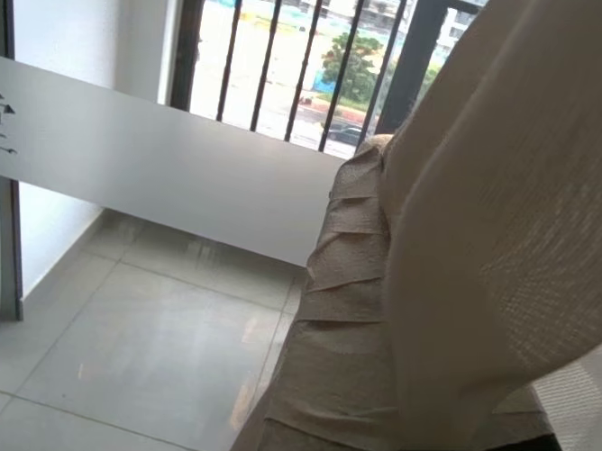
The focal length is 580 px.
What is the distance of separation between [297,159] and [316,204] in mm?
26

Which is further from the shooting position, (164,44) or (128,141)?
(164,44)

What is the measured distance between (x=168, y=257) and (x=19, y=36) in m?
0.949

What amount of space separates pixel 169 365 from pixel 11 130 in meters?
1.498

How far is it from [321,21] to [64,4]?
0.751 m

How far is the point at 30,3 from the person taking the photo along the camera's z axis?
1.332 metres

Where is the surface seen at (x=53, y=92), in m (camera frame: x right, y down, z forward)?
(-0.131, -0.071, 0.317)

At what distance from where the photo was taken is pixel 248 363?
5.910ft

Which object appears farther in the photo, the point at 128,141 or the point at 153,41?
the point at 153,41

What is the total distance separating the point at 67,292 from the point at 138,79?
0.717 metres

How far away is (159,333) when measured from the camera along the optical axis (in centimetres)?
182.1

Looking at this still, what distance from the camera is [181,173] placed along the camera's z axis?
32.1cm

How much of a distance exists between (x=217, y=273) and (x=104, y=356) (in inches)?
19.64

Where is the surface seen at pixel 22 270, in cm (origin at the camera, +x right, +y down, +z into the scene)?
(-76.3, 12.4, 167.4)

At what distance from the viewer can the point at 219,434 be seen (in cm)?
159.3

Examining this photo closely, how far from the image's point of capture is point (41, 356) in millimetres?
1674

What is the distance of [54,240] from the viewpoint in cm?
180.6

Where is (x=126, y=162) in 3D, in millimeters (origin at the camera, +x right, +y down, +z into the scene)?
(-94, -34, 324)

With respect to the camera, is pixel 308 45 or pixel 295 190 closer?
pixel 295 190

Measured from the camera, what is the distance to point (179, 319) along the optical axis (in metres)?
1.884

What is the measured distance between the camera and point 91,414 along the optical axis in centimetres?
156.6
